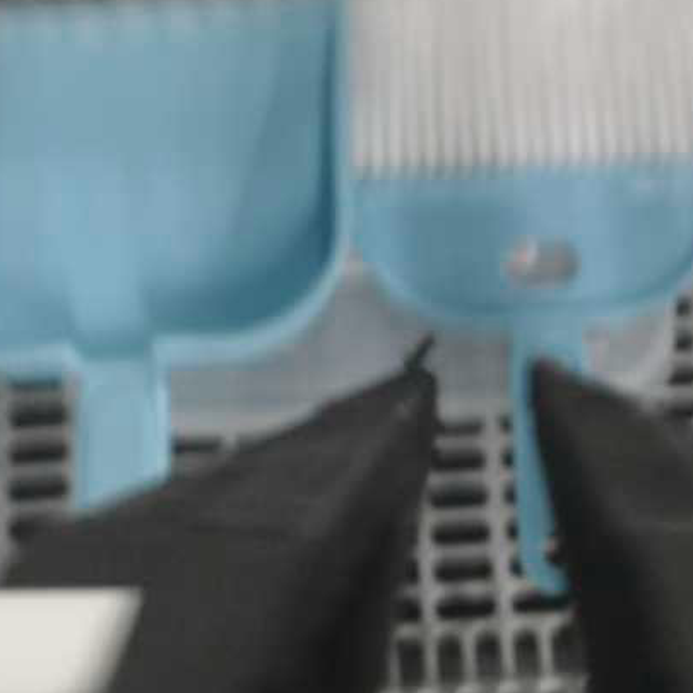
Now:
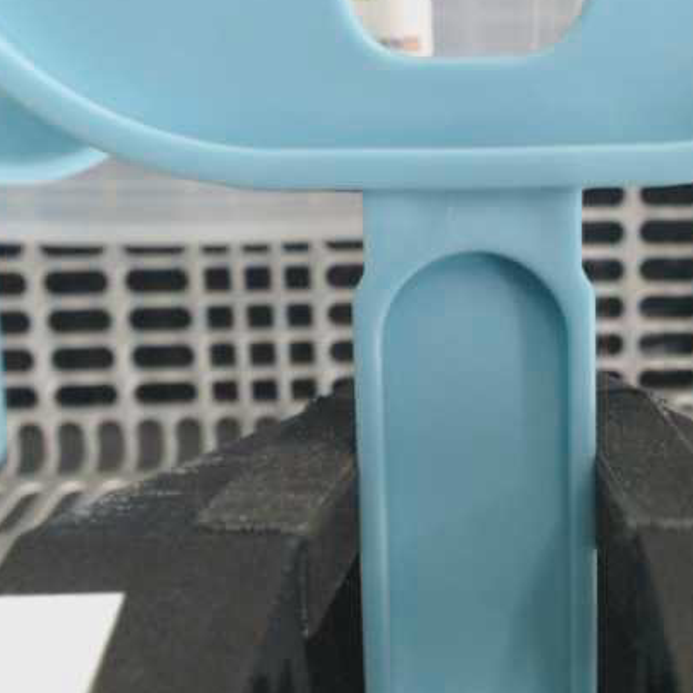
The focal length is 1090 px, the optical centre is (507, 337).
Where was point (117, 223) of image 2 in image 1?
[251, 410]
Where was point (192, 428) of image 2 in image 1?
hidden
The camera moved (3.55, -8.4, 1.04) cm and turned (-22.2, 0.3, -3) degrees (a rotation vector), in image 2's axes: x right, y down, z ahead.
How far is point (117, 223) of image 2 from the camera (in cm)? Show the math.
In image 1: (251, 410)
Lens distortion: small
With the camera's turn undone = (251, 410) rotated by (22.2, -0.3, 3) degrees = (239, -40)
Disparity in y = -40 - 223 = -263 px
Pixels from centre = -40 - 337 = -377 px
Depth = (focal length * move down - pixels from centre * move ahead) / disparity = (1090 * (-8.4) - (-377) * 1.04) / (-263) = (-9156 - (-392.08)) / (-263) = -8763.92 / (-263) = 33.3 cm
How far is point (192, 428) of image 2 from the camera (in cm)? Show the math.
In image 1: hidden, so can't triangulate
Depth ≈ 40.0 cm
